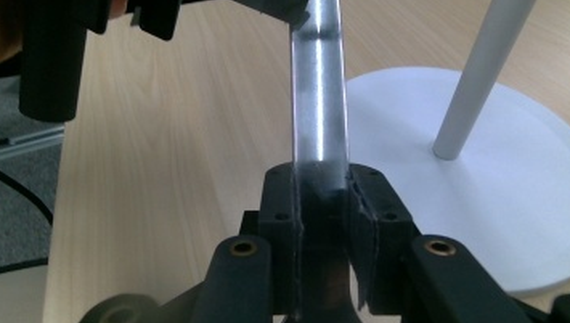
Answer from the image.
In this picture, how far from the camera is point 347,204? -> ~8.8 centimetres
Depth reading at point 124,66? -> ~36.1 centimetres
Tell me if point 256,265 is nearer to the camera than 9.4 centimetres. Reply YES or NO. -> YES
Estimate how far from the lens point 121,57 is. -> ~37.4 centimetres
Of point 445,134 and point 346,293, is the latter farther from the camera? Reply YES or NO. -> NO
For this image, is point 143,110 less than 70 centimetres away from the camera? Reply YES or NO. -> YES
